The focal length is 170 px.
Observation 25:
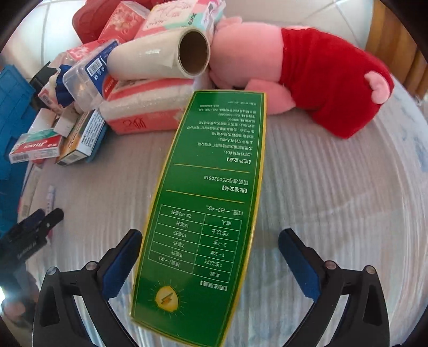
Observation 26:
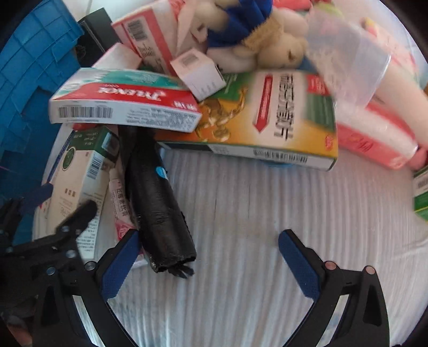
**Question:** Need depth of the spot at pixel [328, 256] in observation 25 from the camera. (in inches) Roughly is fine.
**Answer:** Its depth is about 4 inches.

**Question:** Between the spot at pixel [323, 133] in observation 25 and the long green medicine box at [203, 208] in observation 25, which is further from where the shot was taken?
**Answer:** It's the spot at pixel [323, 133] in observation 25.

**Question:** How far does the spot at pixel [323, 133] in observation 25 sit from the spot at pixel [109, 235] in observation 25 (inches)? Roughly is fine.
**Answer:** 9 inches or so.

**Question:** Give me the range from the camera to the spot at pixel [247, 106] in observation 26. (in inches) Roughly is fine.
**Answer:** Somewhere near 4 inches.

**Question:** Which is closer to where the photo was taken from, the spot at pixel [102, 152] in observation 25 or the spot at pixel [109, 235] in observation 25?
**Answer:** I'd say the spot at pixel [109, 235] in observation 25.

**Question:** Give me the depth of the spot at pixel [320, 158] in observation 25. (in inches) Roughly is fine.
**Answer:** Depth: 5 inches.

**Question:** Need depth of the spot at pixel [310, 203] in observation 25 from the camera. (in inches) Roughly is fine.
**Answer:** The depth is 4 inches.

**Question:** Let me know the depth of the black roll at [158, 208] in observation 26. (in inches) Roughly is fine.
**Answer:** It's about 4 inches away.

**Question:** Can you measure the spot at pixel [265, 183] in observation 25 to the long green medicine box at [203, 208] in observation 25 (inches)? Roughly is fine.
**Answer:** Just about 2 inches.

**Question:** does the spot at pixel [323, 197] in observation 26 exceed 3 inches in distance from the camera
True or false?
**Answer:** true

